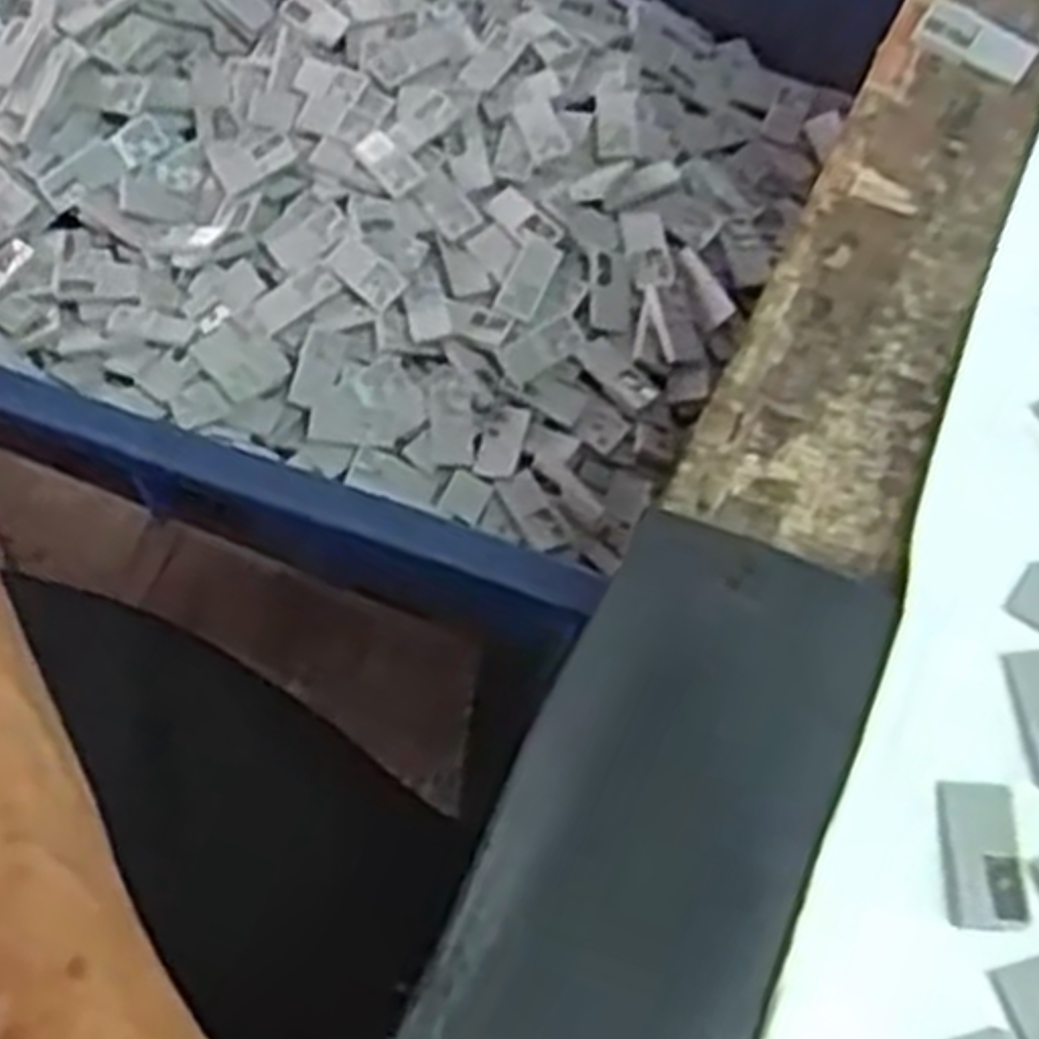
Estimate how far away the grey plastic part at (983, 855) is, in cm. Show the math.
Edges: (972, 782), (990, 929)
Actual span ≈ 2.8 cm
Span in pixels = sqrt((990 - 972)^2 + (929 - 782)^2) = 148 px
Focal length ≈ 1480 px
Depth = focal length * actual span / span in pixels = 1480 * 2.8 / 148 = 28.0 cm
